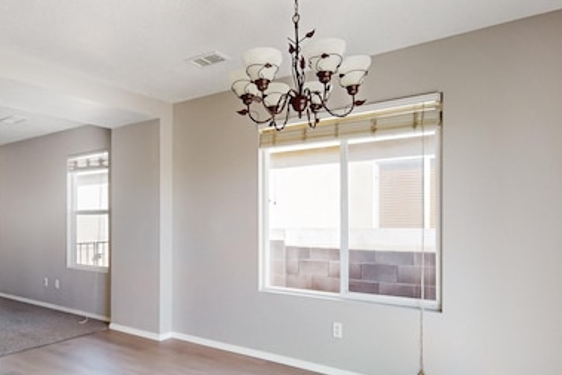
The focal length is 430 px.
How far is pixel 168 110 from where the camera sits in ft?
15.4

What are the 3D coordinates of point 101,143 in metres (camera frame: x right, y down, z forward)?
(-2.32, -0.56, 5.44)

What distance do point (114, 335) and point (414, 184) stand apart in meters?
3.54

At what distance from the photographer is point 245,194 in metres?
4.14

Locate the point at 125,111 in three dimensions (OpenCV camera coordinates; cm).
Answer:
(-159, -76, 432)

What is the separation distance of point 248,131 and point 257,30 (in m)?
1.29

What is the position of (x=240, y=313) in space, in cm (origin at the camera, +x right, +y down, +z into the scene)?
(-40, 124, 407)

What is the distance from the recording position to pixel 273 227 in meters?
4.09

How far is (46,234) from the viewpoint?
5.97 metres

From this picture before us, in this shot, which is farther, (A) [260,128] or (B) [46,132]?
(B) [46,132]

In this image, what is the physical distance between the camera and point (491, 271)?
294 centimetres

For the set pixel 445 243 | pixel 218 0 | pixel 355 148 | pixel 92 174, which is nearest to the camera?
pixel 218 0

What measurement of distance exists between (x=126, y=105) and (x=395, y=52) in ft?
8.35

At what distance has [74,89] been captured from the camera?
374cm

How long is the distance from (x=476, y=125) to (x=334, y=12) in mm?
1237

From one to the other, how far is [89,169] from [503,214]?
191 inches

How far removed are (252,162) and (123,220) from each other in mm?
1838

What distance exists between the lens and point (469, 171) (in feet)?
10.1

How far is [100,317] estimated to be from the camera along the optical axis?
526cm

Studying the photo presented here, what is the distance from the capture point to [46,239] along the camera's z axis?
5958 mm

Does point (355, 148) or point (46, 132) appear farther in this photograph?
point (46, 132)

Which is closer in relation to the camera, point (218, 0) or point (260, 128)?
point (218, 0)

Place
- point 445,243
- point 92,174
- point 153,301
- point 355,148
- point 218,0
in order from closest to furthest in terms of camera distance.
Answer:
1. point 218,0
2. point 445,243
3. point 355,148
4. point 153,301
5. point 92,174
